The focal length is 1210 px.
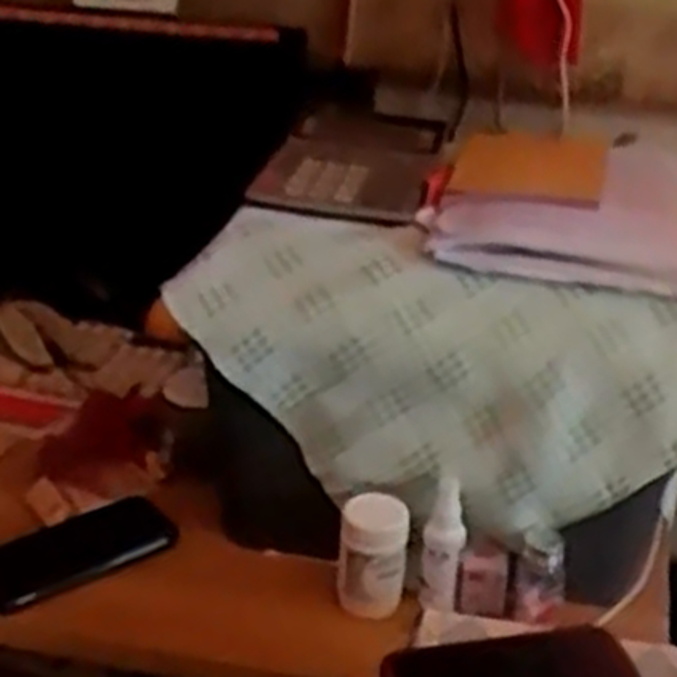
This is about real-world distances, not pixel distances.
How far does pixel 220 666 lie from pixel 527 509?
0.272m

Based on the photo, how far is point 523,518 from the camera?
97.0 cm

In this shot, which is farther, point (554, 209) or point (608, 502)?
point (554, 209)

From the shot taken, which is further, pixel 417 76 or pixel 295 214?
pixel 417 76

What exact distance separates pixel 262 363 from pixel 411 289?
0.136 metres

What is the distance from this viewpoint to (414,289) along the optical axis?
0.987 meters

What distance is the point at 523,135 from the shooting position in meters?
1.246

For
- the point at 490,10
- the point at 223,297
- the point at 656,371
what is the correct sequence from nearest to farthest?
the point at 656,371 < the point at 223,297 < the point at 490,10

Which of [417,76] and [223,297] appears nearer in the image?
[223,297]

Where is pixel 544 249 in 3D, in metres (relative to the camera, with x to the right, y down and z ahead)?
(0.173, -0.074, 1.000)

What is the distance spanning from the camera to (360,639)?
0.995 metres

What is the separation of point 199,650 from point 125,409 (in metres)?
0.338

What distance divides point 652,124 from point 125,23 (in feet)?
2.043

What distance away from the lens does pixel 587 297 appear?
37.82 inches

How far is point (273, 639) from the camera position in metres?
0.994

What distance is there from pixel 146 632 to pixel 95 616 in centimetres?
4.6

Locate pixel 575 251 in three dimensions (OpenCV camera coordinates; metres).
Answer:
(0.197, -0.073, 0.994)

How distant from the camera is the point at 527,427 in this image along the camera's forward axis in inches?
37.29

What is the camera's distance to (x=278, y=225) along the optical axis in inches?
42.30

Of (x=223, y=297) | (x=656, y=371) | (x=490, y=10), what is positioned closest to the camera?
(x=656, y=371)

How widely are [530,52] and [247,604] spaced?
64.4 centimetres

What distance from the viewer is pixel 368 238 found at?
103.5 cm

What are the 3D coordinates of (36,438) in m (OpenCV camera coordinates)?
(-0.308, 0.101, 1.258)
